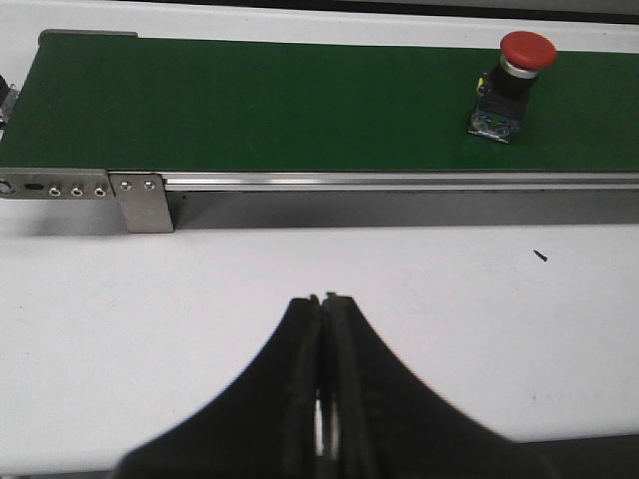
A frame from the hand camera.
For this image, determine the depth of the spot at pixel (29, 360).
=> 0.318 m.
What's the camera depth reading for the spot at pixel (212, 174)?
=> 0.339 m.
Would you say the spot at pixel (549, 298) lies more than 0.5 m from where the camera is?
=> No.
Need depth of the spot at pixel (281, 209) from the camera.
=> 0.411 m.
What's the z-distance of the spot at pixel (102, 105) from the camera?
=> 0.366 m.
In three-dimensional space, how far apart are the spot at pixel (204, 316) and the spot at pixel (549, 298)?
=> 0.264 m.
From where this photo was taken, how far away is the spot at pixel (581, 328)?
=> 0.372 m.
